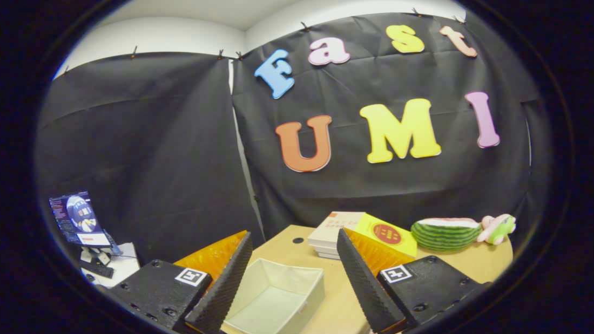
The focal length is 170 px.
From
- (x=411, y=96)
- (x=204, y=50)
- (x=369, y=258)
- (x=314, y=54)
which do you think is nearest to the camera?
(x=369, y=258)

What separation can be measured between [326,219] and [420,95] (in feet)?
2.531

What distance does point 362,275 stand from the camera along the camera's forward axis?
79mm

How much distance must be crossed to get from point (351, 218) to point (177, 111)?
111.2 cm

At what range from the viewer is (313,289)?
287 millimetres

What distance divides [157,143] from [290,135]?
2.455 ft

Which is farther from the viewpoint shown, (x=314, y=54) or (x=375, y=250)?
(x=314, y=54)

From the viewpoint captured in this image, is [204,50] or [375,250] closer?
[375,250]

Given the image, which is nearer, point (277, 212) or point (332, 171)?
point (332, 171)

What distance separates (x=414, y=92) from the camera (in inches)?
22.42

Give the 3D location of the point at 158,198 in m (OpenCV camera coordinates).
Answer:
(-0.755, 0.207, 0.712)

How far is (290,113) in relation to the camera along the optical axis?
0.889 m

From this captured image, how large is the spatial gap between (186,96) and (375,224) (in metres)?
1.218

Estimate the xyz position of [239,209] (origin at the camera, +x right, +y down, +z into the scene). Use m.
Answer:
(-0.363, 0.310, 1.037)

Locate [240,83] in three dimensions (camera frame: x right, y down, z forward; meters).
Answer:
(-0.378, -0.646, 1.001)

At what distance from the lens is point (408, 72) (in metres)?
0.550

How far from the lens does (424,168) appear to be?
0.614m

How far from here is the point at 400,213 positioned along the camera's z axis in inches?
27.27

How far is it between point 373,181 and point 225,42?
1.564 meters

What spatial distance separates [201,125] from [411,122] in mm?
1098

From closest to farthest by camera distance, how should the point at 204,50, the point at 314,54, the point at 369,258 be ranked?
the point at 369,258 → the point at 314,54 → the point at 204,50

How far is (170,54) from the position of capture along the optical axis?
635 mm

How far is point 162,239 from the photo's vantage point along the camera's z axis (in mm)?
691
